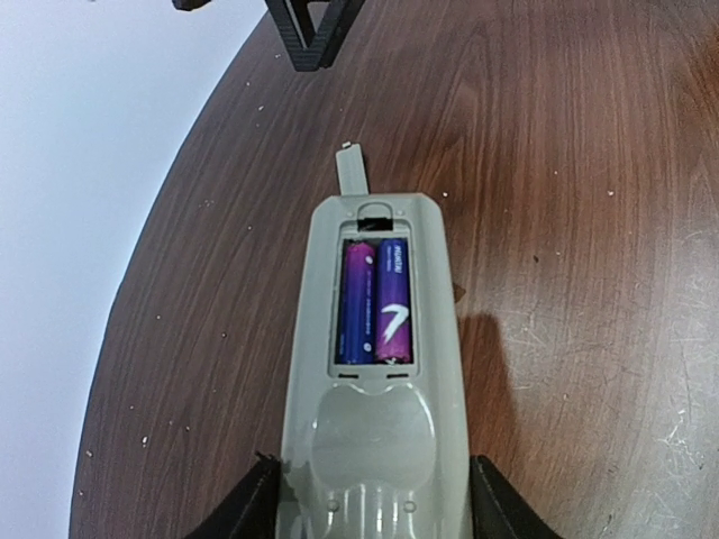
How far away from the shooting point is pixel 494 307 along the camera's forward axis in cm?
22.6

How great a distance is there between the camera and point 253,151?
39.8 centimetres

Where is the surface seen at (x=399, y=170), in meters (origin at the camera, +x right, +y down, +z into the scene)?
(0.025, -0.089, 0.296)

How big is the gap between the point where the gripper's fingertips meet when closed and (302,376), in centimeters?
3.4

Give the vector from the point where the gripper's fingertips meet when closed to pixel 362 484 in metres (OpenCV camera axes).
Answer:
(-0.003, -0.007, -0.016)

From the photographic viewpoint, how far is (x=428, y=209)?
0.441 feet

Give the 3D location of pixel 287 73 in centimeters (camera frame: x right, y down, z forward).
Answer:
(-10.7, -27.0, 43.3)

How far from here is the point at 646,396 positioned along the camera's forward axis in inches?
6.58

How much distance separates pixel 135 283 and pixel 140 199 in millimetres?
139

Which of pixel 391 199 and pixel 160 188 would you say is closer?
pixel 391 199

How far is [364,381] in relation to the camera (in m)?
0.094

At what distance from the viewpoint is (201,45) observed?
51.1 centimetres

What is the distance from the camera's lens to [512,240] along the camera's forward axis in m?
0.235

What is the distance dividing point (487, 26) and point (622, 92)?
0.161 meters

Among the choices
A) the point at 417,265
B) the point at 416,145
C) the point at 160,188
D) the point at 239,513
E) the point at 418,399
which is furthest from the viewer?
the point at 160,188

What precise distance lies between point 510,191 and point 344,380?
0.205 meters

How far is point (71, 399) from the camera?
0.413m

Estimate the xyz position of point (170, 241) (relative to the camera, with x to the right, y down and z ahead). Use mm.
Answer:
(-244, -48, 418)

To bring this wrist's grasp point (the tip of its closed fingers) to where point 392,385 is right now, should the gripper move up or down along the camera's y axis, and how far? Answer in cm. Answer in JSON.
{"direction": "up", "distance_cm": 2.6}

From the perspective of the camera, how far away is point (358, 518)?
0.238 ft

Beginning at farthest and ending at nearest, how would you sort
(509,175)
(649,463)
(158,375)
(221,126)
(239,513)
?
(221,126) → (158,375) → (509,175) → (649,463) → (239,513)

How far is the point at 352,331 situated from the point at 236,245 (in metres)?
0.285

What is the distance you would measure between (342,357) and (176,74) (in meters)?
0.605

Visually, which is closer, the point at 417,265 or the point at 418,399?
the point at 418,399

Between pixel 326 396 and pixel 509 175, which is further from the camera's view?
pixel 509 175

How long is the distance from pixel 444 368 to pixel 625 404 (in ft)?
0.501

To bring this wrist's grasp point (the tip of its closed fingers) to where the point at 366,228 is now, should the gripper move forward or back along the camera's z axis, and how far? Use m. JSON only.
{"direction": "forward", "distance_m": 0.039}
